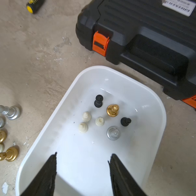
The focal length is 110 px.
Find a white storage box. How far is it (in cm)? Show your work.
Location: (45, 129)
Endpoints: (46, 123), (149, 172)
Size in pixels = √((149 - 46)² + (172 - 123)²) = 114 px
Actual size ≈ 16.5 cm
Distance from the camera = focal length · actual size / size in pixels = 110 · 16.5 / 114 = 15.9 cm
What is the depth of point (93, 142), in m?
0.227
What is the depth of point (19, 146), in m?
0.233
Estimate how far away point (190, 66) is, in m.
0.194
